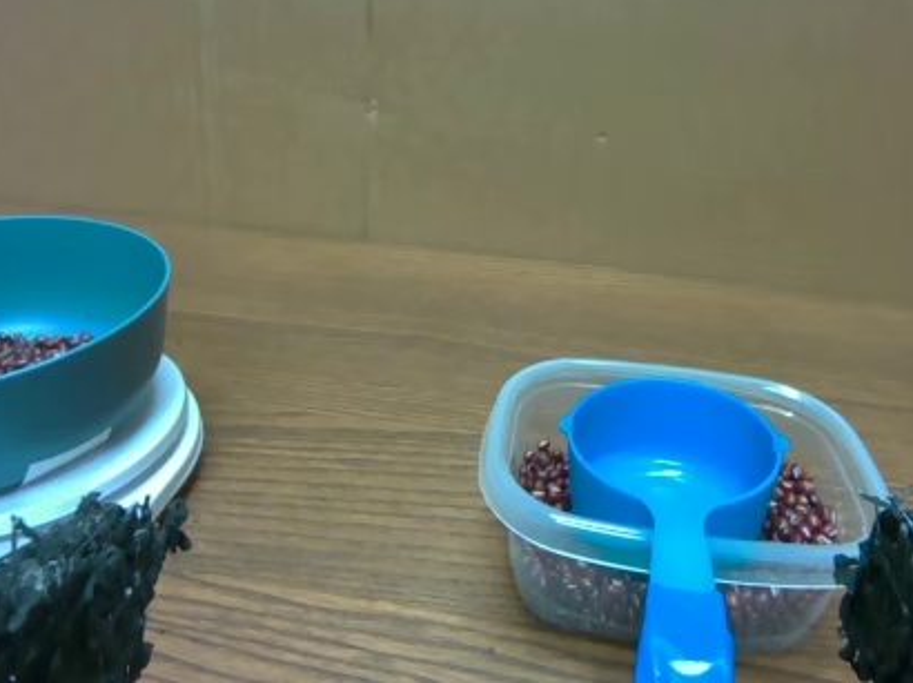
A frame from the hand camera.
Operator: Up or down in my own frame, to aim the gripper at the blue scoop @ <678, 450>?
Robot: down
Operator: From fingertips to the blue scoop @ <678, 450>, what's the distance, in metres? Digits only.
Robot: 0.262
